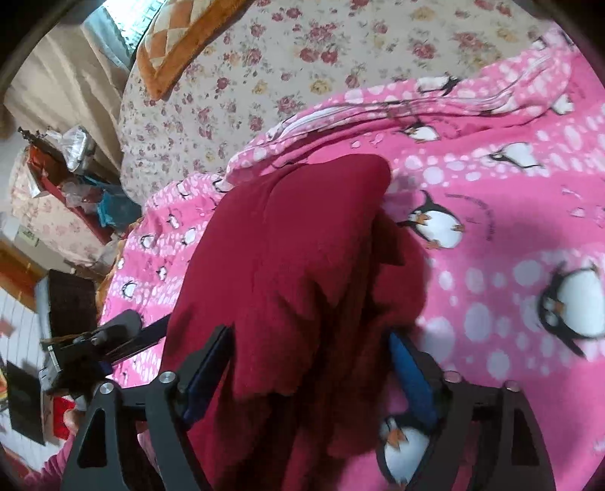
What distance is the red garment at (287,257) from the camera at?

The z-distance from the camera to the red garment at (287,257) is 10.4 cm.

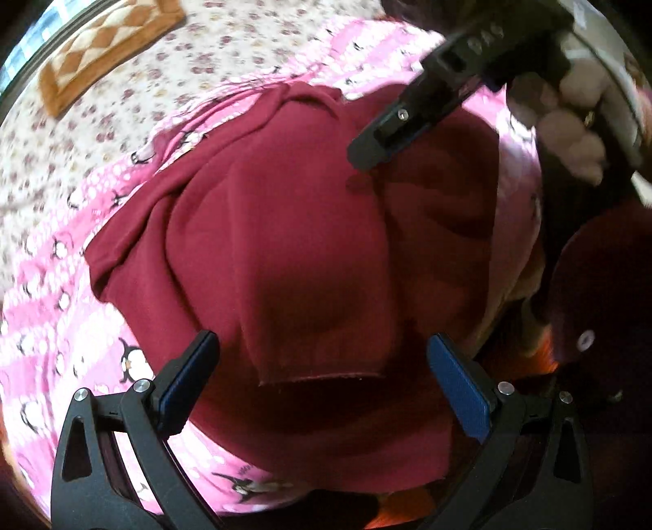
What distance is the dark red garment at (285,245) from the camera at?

The z-distance from the camera to the dark red garment at (285,245) is 15.9 cm.

